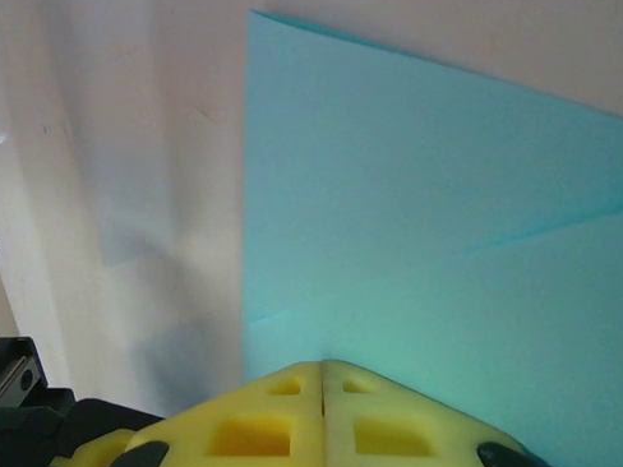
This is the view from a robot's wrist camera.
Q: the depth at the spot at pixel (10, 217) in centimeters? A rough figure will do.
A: 38 cm.
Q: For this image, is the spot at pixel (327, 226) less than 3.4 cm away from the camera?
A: Nope.
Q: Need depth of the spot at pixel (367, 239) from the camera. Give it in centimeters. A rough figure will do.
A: 8 cm.
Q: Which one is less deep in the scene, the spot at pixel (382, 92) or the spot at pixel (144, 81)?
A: The spot at pixel (382, 92).
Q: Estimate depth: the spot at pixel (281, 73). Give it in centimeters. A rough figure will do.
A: 8 cm.
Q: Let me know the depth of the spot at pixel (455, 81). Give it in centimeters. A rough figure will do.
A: 6 cm.
